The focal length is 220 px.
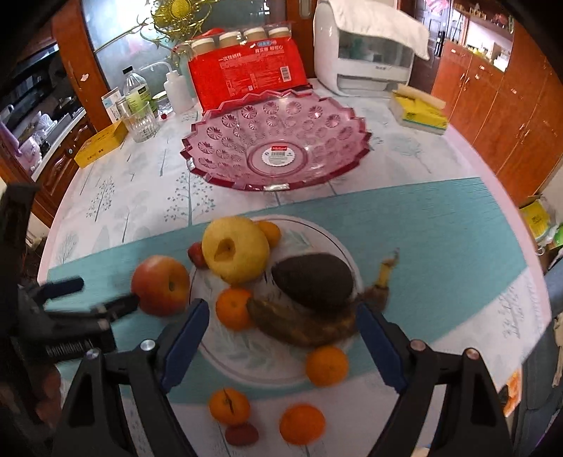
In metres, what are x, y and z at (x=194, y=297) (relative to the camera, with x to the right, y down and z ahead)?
(-0.103, 0.065, 0.231)

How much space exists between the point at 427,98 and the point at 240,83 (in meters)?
0.446

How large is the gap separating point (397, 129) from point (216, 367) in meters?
0.538

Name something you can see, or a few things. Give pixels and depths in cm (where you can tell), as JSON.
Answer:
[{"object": "avocado", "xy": [313, 281], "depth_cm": 19.2}, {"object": "empty pink bowl", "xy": [278, 140], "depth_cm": 35.6}, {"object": "orange", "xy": [233, 308], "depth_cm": 19.2}, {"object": "clear plate", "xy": [253, 362]}, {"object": "brown banana", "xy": [302, 325], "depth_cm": 18.0}, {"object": "yellow apple", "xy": [235, 250], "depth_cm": 19.6}]

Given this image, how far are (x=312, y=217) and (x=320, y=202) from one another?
0.088 ft

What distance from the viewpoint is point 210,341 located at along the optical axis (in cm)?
20.7

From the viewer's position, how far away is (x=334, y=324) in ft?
0.595

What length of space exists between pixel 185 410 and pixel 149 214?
0.286 metres

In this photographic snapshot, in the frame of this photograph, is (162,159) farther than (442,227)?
Yes

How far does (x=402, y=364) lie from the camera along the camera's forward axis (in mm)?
64

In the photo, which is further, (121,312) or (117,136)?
(117,136)

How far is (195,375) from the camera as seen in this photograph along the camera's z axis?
18.8 centimetres

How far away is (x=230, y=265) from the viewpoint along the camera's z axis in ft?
0.646

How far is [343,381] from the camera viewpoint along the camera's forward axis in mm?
181

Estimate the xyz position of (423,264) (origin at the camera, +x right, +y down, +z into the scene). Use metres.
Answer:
(0.183, 0.029, 0.236)

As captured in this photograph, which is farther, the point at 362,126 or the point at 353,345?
the point at 362,126

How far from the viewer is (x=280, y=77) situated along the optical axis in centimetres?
41.9

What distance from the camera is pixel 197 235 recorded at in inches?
10.73
